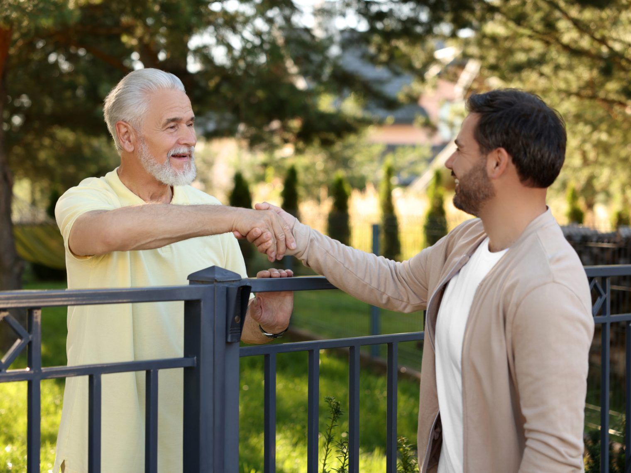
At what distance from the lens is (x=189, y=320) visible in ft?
5.99

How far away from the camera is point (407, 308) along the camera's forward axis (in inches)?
88.4

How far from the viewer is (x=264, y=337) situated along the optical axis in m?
2.40

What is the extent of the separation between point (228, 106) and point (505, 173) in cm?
693

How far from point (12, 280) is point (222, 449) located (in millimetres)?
6583

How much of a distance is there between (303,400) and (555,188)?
16.4 meters

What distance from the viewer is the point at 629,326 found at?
8.80 feet

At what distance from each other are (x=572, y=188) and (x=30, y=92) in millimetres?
10970

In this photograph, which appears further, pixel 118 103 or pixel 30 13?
pixel 30 13

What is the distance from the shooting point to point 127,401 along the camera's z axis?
6.91 ft

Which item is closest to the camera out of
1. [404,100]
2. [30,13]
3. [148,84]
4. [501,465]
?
[501,465]

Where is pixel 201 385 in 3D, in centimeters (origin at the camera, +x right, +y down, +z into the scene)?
(-29, 38, 180)

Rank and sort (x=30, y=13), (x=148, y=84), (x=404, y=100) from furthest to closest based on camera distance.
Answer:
(x=404, y=100)
(x=30, y=13)
(x=148, y=84)

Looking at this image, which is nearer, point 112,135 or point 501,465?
point 501,465

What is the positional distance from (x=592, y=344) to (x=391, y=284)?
490 cm

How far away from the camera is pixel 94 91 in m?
9.12

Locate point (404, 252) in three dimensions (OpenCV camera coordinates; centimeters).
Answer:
(111, 19, 880)

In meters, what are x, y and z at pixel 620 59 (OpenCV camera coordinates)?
(3.77, -2.18, 8.72)

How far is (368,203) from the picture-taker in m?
16.1

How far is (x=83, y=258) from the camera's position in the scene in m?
2.07

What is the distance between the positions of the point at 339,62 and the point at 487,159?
26.2 feet

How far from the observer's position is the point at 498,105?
68.9 inches
